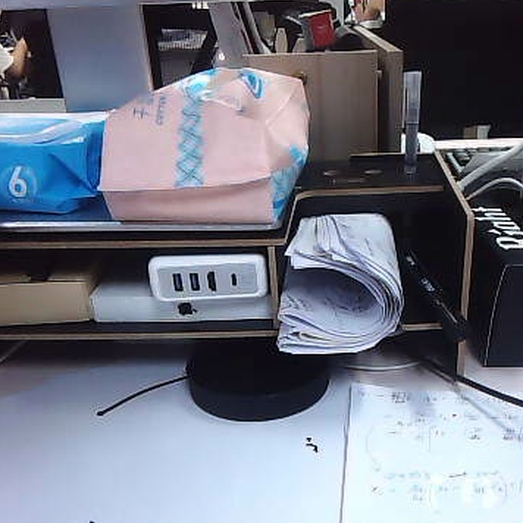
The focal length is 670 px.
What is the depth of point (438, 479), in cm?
37.8
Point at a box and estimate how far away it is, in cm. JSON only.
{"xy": [49, 293], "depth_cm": 45.6}
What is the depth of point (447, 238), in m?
0.49
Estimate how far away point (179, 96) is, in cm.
43.6
